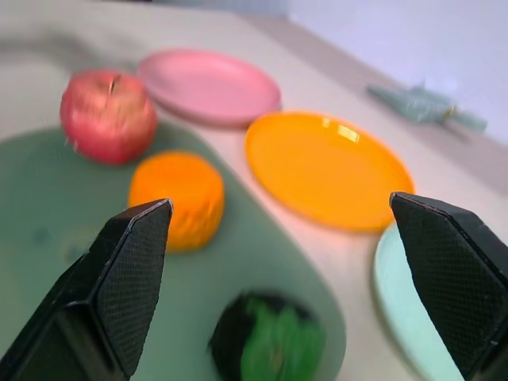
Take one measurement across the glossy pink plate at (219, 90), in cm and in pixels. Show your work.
Actual span ~ 19.4 cm
Opposite edges: (138, 70), (280, 105)
Span in pixels = sqrt((280 - 138)**2 + (105 - 70)**2) = 146 px
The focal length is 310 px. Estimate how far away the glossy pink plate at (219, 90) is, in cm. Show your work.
Distance from the camera = focal length * actual span / span in pixels = 310 * 19.4 / 146 = 41.2 cm
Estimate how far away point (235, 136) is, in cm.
37.3
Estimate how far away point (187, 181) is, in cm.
22.1
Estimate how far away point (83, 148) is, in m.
0.255
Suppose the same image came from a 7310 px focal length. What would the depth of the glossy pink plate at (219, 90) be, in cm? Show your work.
Distance from the camera = focal length * actual span / span in pixels = 7310 * 19.4 / 146 = 971.3 cm
